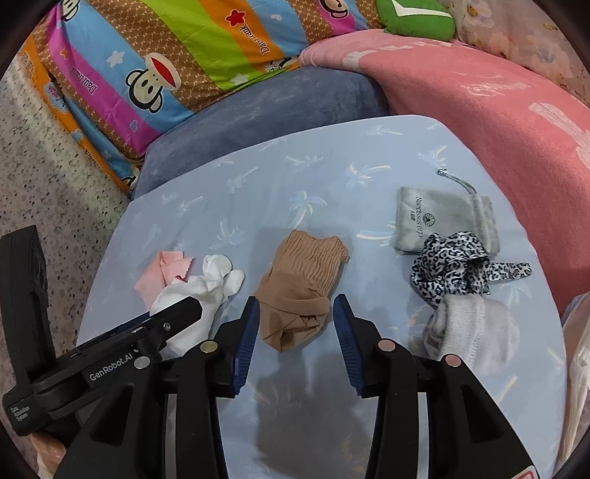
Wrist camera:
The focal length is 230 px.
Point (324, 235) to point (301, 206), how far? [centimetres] Roughly 4.7 centimetres.
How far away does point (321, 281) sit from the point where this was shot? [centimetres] Roughly 15.4 centimetres.
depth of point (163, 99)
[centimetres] Roughly 59.2 centimetres.
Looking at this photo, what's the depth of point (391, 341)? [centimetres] Roughly 7.6 centimetres.
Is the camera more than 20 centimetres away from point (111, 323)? Yes.
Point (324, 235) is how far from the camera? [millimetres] Roughly 208 millimetres.
